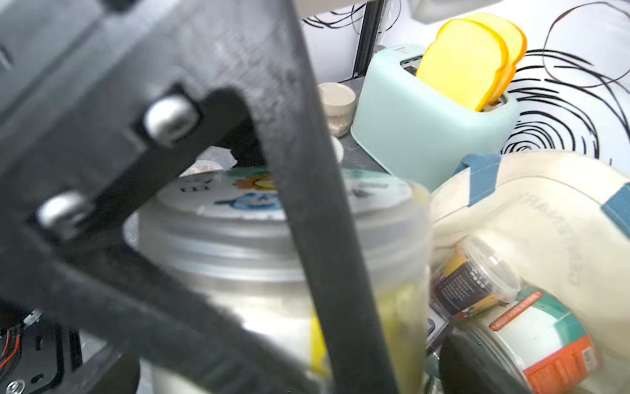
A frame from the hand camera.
What depth would a depth sensor at the camera report for the surface at (474, 164)? [cm] Round it.
It's roughly 28 cm from the lens.
Say how far the surface at (629, 305) is from the surface at (609, 174). [cm] Round it.
About 10 cm.
What is the true 3D distance from the surface at (458, 133) to the surface at (474, 164)? [cm] Round it.
Best guess: 18 cm.
How far would I have to move to get from the surface at (27, 241) to the surface at (472, 368) in a straight line? [cm] Round it.
Just about 10 cm.
Identify whichever of the surface at (27, 241) and the surface at (568, 142) lies farther from the camera.
I think the surface at (568, 142).
How far does the surface at (472, 368) lie from the point of view of this shot? [cm] Round it.
Maybe 9 cm.
